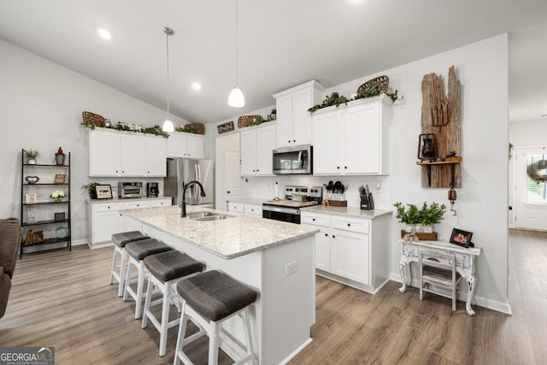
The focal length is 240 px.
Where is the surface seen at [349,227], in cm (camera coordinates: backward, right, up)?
(-290, 91, -55)

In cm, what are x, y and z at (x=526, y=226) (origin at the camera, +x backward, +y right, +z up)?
(-603, 634, -109)

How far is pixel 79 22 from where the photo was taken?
3.29 meters

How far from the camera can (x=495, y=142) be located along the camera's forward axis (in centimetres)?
243

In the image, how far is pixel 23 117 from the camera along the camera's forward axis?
4.23 m

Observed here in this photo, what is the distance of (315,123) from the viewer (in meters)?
3.55

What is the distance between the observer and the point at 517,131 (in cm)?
604

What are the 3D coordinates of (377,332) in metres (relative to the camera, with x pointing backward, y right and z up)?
(-2.08, 0.90, -1.30)

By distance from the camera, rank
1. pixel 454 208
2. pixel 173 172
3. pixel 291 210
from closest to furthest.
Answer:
pixel 454 208
pixel 291 210
pixel 173 172

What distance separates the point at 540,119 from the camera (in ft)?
18.7

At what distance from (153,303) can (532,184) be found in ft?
27.7

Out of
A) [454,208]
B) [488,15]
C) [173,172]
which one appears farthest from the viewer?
[173,172]

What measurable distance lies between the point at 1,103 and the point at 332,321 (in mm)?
6050

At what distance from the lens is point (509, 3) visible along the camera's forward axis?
2031mm

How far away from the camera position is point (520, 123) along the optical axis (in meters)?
6.00

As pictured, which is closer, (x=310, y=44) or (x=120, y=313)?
(x=120, y=313)

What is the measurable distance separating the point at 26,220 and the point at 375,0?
616 cm

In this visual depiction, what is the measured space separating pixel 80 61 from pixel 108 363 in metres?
4.86

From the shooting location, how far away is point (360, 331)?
2100 millimetres

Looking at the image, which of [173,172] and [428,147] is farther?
[173,172]

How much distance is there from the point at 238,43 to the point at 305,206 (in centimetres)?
237

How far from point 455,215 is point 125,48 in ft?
16.5
